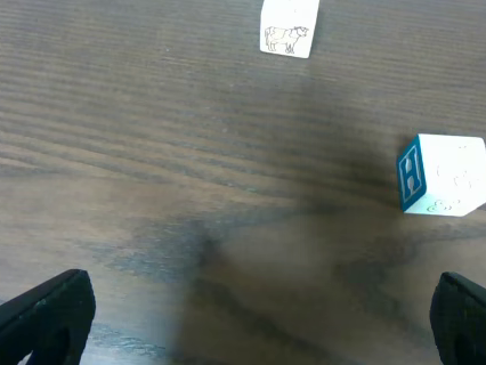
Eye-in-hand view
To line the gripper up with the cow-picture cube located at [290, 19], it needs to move 18 mm to the right.
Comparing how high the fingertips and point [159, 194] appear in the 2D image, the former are lower.
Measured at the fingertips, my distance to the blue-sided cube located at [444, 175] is 111 mm.
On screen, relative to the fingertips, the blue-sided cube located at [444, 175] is higher.
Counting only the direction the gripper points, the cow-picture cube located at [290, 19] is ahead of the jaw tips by 146 mm.
